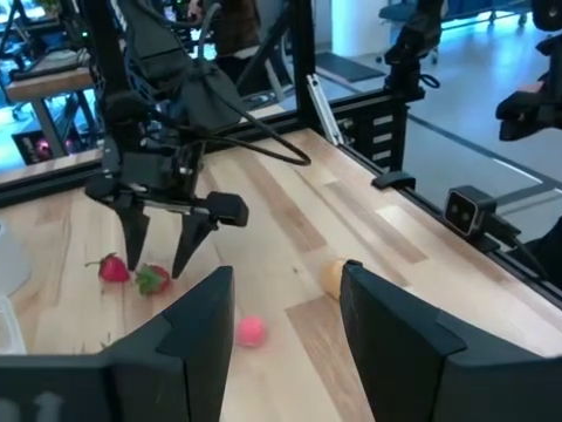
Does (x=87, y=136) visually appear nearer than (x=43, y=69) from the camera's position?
No

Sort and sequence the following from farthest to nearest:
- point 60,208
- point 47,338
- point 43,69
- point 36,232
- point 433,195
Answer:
point 433,195, point 43,69, point 60,208, point 36,232, point 47,338

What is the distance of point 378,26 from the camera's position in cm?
483.4

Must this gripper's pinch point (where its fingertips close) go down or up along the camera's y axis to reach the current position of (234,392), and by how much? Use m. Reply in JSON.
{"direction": "down", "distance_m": 0.137}

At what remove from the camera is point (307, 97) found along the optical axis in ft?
2.564

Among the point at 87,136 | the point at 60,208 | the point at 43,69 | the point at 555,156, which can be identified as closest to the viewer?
the point at 60,208

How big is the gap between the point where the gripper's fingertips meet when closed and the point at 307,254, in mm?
363

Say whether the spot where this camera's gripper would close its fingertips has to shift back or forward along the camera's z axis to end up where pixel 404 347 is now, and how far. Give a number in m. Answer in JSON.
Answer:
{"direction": "back", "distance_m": 0.038}

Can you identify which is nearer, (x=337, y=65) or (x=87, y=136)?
(x=87, y=136)

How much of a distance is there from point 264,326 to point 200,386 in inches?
12.22

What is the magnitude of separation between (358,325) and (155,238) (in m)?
0.477

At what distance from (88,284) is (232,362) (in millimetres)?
228

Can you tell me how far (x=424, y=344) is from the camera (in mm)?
65

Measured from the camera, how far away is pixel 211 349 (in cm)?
7.3

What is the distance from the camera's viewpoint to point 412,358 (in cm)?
6.9

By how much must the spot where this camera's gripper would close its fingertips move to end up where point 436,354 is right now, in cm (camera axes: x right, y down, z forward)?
(2.4, 0.3, -4.8)

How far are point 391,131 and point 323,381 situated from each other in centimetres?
68.8

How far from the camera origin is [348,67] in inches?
181.58

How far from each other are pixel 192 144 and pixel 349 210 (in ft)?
0.794

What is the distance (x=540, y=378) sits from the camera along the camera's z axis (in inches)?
1.71

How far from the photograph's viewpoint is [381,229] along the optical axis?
501mm

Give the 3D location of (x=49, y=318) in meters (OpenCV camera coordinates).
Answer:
(-0.265, 0.123, 0.412)

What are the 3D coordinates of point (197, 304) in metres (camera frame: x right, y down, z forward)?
(-0.017, 0.019, 0.078)

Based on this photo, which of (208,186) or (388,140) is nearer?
(208,186)

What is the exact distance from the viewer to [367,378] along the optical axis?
89mm

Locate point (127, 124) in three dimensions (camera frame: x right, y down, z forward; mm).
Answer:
(-280, -156, 669)

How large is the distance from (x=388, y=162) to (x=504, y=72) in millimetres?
3709
